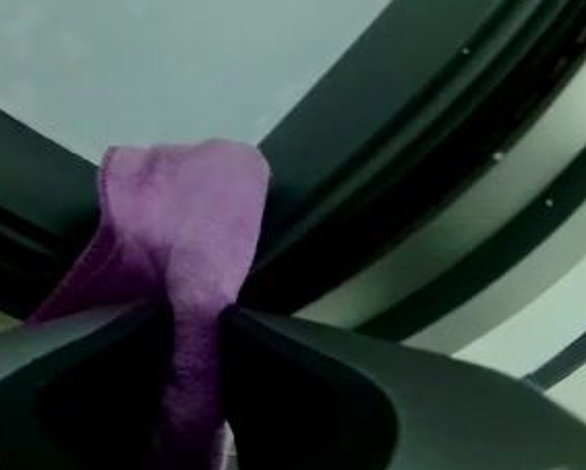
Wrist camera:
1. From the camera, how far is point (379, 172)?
10.0 cm.
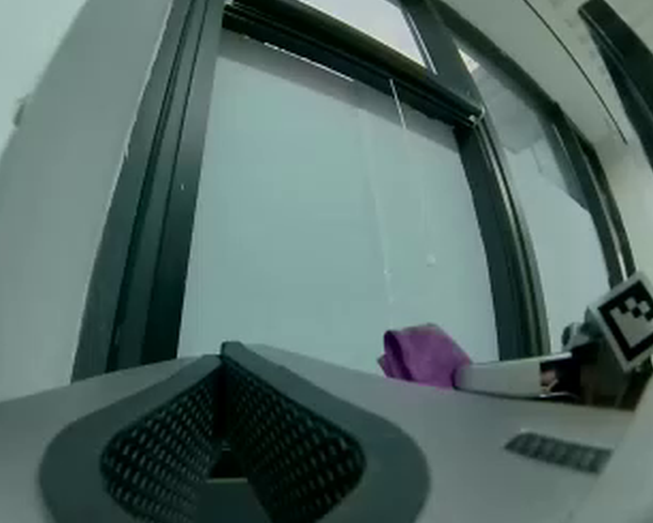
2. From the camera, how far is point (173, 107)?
36.2 cm.
